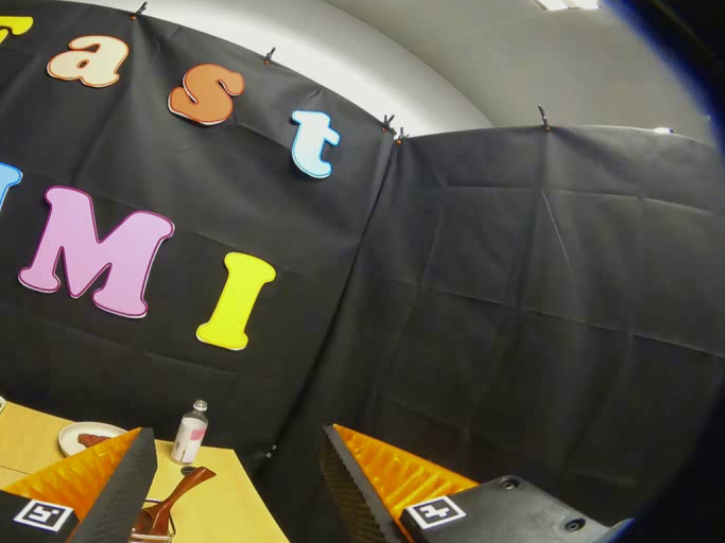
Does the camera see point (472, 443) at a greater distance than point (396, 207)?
no
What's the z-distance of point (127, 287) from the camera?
695 millimetres
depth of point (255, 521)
454 millimetres
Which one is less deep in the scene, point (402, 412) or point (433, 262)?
point (402, 412)
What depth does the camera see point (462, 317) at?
924 millimetres
